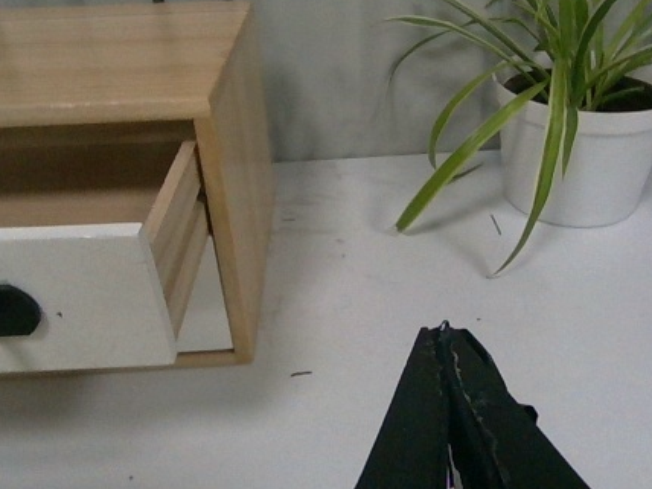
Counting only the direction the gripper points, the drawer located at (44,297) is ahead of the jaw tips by 13.1cm.
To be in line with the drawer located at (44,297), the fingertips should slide 14.8cm to the left.
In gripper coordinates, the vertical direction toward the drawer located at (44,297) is down.
